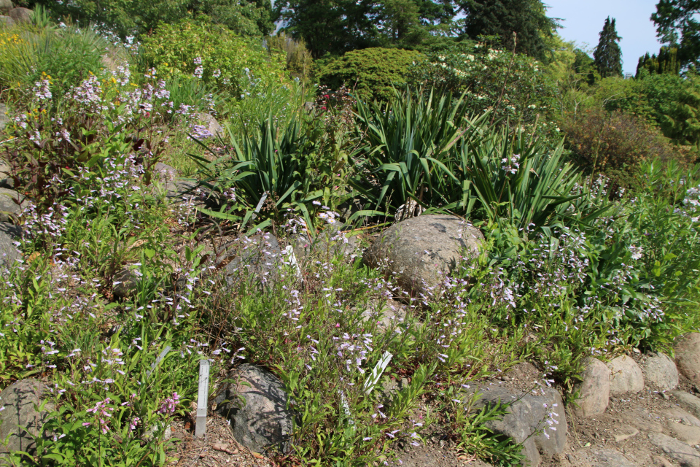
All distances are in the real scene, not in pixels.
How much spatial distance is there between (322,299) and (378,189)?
7.64 ft

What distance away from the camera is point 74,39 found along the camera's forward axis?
23.1 feet

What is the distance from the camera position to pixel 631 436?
3.18 metres

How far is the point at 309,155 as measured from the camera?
412 centimetres

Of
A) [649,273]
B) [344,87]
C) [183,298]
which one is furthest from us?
[344,87]

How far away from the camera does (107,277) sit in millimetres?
2980

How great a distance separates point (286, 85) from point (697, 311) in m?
8.06

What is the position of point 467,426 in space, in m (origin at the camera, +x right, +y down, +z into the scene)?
(0.68, 1.11, 2.59)

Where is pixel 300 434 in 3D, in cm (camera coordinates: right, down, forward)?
(-25, 99, 222)

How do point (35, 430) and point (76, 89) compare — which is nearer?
point (35, 430)

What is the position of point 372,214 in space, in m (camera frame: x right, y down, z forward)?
(0.22, -0.18, 4.39)

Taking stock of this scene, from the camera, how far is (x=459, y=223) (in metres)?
4.13

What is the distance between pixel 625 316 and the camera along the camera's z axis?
12.3ft

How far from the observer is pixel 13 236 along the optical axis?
3145mm

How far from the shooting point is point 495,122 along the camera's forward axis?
493 cm

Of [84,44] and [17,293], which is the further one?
[84,44]

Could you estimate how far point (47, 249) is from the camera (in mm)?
2986

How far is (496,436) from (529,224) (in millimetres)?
2047

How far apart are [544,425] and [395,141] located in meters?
3.15

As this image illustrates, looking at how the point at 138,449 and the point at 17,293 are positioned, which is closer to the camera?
the point at 138,449

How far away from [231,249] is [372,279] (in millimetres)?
1030

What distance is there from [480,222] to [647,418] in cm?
200

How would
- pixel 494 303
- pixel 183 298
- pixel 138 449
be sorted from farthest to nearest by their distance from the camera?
pixel 494 303, pixel 183 298, pixel 138 449
